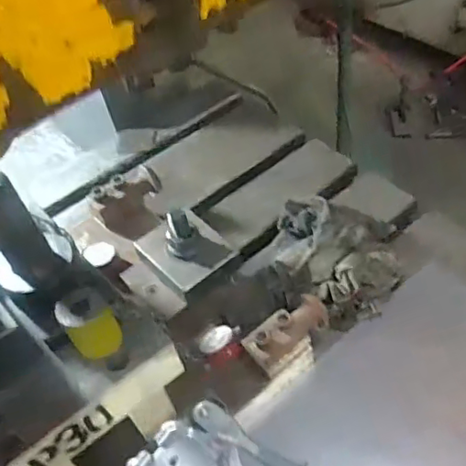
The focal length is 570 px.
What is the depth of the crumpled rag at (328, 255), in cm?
68.2
